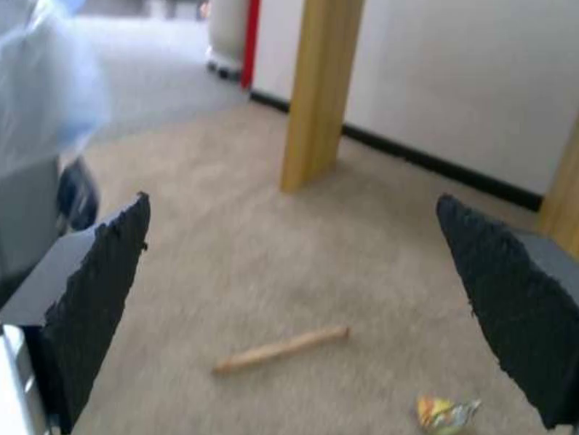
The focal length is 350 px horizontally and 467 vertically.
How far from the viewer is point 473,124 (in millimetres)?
1328

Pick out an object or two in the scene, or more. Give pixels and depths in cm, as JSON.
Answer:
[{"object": "stick", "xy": [281, 348], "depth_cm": 54.7}]

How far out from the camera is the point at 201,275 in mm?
642

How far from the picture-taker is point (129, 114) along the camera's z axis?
1156mm

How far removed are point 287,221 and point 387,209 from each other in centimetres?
30.9

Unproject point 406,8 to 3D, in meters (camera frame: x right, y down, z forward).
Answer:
(0.452, -0.606, 1.353)

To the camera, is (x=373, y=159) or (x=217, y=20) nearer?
(x=373, y=159)

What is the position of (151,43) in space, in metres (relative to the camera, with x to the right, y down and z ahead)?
(-0.834, -0.789, 2.025)

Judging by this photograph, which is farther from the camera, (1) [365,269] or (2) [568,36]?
(2) [568,36]

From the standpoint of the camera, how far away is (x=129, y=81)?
1419mm

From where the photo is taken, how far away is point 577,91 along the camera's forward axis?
1.164 meters

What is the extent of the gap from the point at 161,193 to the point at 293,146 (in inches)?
14.83

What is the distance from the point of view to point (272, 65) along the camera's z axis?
167.2 cm

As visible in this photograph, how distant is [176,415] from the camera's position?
0.440m

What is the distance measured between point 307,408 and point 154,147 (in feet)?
2.484

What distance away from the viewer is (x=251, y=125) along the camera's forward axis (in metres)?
1.289

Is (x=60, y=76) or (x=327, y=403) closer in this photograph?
(x=60, y=76)

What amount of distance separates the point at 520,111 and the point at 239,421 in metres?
1.272
